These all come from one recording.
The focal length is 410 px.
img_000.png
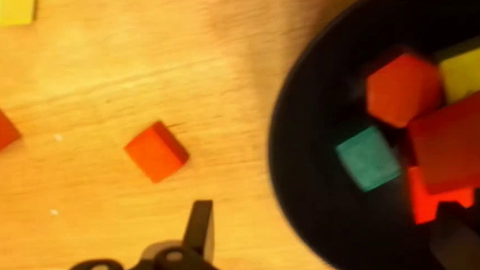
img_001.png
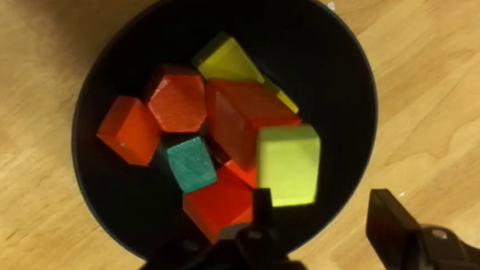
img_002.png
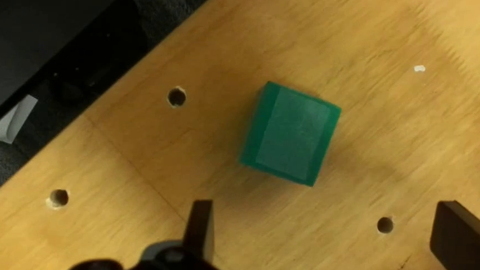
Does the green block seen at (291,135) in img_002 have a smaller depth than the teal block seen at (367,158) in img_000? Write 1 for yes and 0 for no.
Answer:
1
